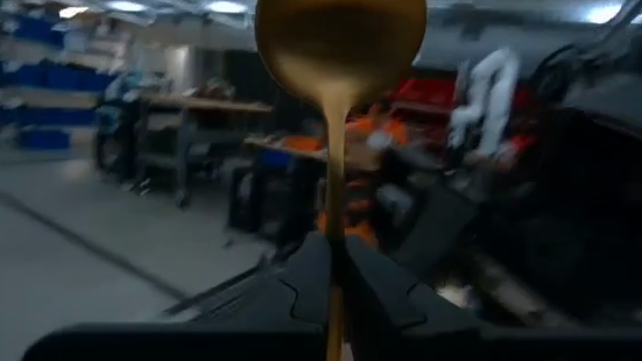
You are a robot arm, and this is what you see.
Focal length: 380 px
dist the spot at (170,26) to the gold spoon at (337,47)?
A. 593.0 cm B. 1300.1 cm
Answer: A
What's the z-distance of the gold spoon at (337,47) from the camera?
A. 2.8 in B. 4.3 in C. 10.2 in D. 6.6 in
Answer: B
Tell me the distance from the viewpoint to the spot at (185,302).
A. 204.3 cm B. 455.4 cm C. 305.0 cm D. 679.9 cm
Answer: A
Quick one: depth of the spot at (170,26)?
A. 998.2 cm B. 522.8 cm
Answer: B
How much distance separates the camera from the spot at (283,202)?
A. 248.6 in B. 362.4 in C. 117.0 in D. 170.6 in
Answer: C
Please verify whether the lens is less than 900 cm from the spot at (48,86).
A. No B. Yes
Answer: B
